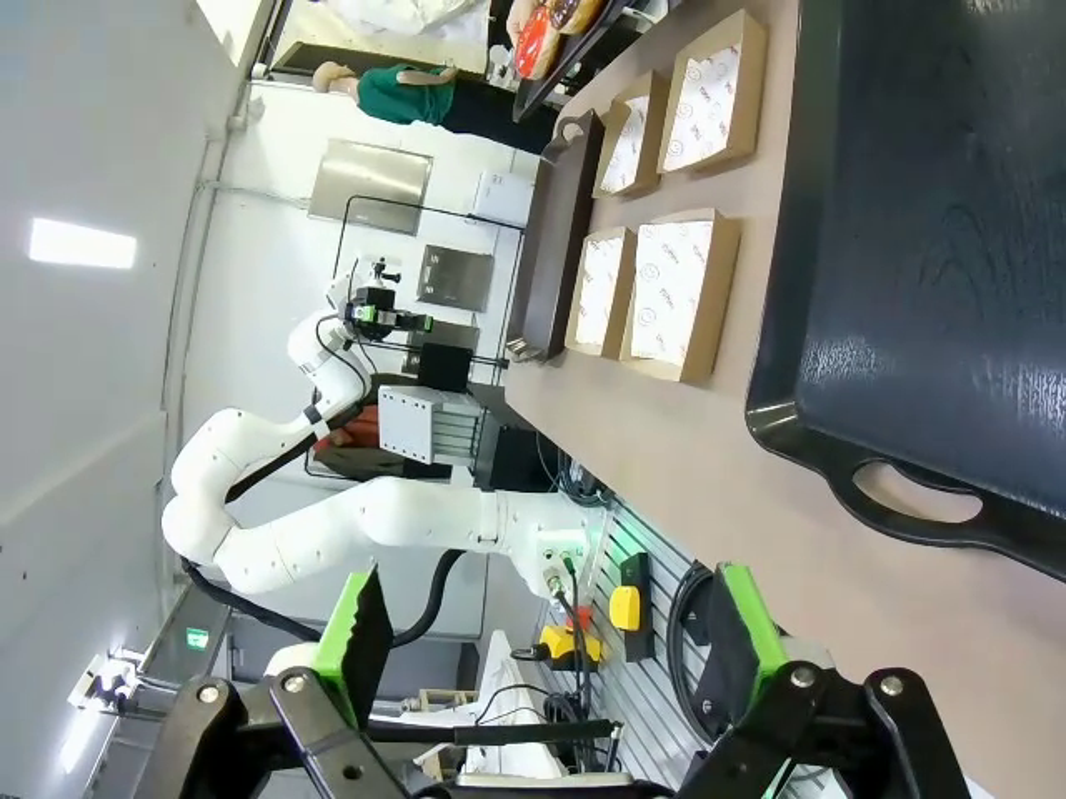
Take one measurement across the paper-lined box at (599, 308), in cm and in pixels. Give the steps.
Actual size ~ 14.8 cm
Edge pixels: (591, 353), (615, 228)
Size in the image = sqrt((615 - 591)**2 + (353 - 228)**2) = 127 px
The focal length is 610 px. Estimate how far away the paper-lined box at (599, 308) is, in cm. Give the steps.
Distance from the camera = focal length * actual size / size in the image = 610 * 14.8 / 127 = 71.1 cm
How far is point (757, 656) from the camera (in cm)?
11.0
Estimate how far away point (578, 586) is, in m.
0.978
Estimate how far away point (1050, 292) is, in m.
0.195
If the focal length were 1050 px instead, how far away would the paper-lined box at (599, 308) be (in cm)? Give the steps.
Distance from the camera = focal length * actual size / size in the image = 1050 * 14.8 / 127 = 122.4 cm
